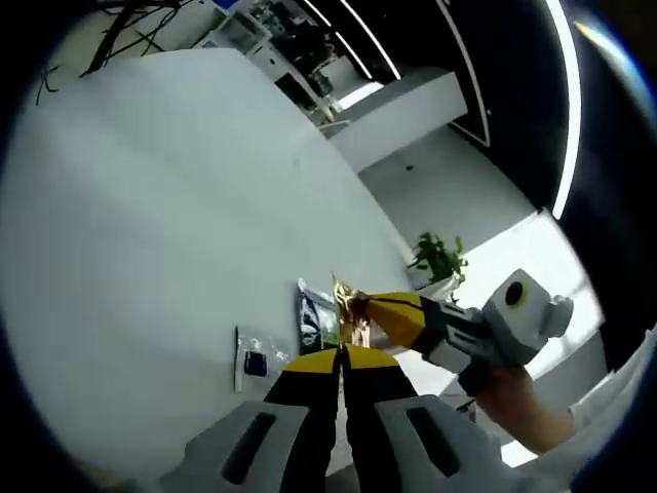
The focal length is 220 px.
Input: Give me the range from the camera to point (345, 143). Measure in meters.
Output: 2.732 meters
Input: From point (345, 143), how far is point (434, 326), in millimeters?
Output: 2971 millimeters
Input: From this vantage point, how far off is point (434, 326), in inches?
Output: 5.8 inches
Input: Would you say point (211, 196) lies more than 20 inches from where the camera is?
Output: no
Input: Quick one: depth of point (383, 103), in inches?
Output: 92.4 inches
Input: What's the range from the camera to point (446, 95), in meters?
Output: 2.148 meters
